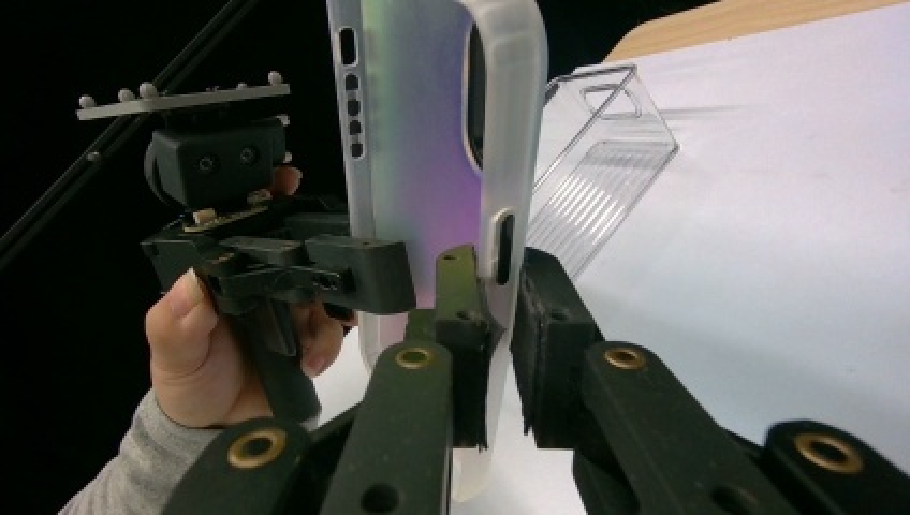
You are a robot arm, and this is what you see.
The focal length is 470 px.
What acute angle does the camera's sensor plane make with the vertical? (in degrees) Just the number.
27

